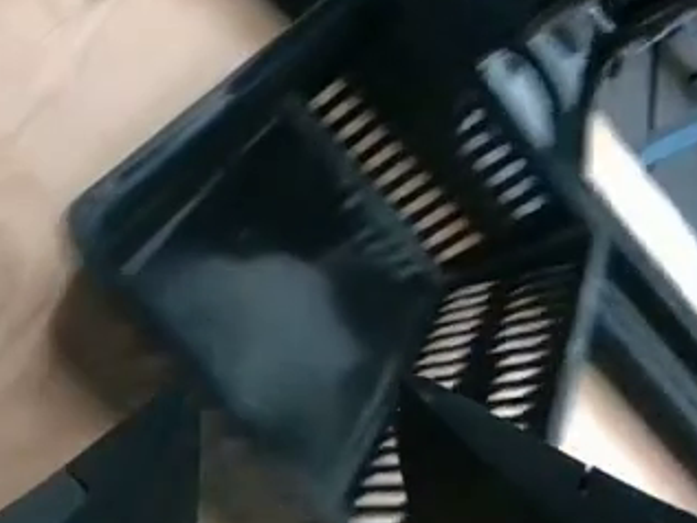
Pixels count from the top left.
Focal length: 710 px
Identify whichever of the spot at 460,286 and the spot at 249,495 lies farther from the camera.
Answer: spot at 460,286
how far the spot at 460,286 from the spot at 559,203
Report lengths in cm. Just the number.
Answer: 4.0
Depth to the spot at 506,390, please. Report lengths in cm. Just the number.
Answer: 19.4
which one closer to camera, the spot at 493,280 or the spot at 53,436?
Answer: spot at 53,436
